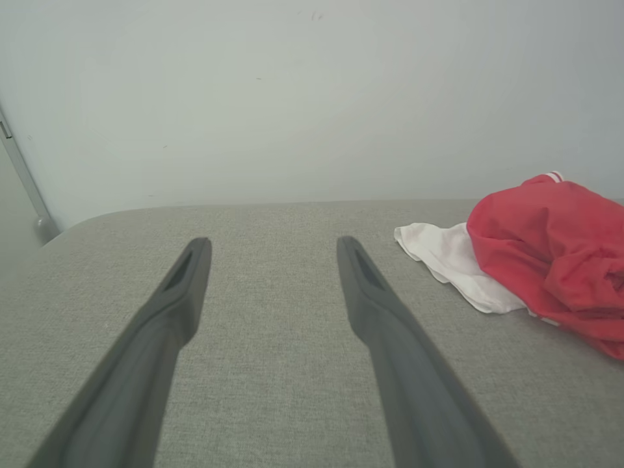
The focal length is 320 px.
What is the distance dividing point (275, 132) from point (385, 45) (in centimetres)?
24.9

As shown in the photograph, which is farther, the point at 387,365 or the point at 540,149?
the point at 540,149

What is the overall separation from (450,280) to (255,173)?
0.479 metres

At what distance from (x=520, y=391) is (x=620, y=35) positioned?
67.7 centimetres

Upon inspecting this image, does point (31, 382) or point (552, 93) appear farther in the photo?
point (552, 93)

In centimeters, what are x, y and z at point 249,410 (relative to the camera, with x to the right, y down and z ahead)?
(-4.0, 11.5, 20.6)

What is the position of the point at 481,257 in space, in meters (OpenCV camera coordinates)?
(0.148, 0.020, 0.289)

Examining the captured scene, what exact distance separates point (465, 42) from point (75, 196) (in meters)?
0.875

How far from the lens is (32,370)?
22.9cm

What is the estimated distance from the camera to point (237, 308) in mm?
280

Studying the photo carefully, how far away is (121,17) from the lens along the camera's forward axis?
520 millimetres

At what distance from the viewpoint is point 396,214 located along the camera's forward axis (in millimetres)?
434

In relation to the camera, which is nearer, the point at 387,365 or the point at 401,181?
the point at 387,365

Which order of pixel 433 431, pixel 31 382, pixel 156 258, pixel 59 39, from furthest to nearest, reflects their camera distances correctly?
1. pixel 59 39
2. pixel 156 258
3. pixel 31 382
4. pixel 433 431

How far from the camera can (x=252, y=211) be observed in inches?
18.02

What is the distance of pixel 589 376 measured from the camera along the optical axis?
223 mm

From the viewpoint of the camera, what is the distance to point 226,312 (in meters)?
0.276

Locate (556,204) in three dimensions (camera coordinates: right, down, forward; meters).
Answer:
(0.194, -0.024, 0.261)

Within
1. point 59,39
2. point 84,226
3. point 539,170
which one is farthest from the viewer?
point 539,170

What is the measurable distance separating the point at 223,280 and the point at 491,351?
0.764 ft

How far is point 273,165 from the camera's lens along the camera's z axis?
26.06 inches

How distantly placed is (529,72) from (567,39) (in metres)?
0.075

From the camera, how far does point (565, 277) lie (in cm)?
23.3
